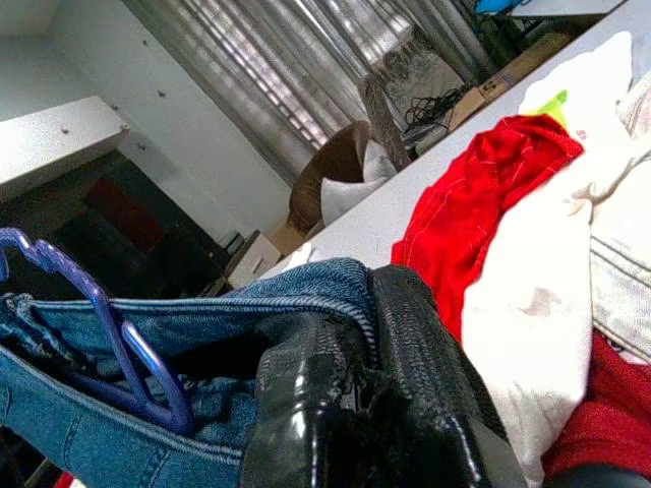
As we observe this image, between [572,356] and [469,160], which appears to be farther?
[469,160]

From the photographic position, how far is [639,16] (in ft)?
1.888

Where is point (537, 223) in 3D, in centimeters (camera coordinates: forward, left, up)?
(27.3, -14.3, 1.0)

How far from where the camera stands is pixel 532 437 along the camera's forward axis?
8.13 inches

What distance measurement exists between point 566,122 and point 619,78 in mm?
150

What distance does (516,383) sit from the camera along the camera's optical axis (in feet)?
0.732

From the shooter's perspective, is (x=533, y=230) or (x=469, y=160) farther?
(x=469, y=160)

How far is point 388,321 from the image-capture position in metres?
0.072

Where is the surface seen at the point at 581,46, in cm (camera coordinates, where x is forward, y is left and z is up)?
(65.4, -41.3, 31.0)

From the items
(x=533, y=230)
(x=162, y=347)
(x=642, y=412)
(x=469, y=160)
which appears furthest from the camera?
(x=469, y=160)

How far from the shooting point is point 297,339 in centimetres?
6.8

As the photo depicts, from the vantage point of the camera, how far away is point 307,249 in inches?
36.77

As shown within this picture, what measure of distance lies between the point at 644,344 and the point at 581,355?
2.8cm

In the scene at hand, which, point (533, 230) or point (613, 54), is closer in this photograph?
point (533, 230)

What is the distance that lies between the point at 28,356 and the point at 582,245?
28.3 cm

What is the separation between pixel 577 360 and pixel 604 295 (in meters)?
0.037

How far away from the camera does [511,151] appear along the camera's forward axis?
14.52 inches

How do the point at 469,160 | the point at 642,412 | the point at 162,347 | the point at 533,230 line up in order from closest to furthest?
the point at 162,347
the point at 642,412
the point at 533,230
the point at 469,160

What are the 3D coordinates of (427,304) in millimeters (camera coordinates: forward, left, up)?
(77, -20, -12)

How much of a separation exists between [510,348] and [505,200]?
0.159 meters

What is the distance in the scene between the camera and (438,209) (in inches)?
14.94

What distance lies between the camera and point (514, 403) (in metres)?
0.219

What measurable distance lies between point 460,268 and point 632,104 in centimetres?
21.0
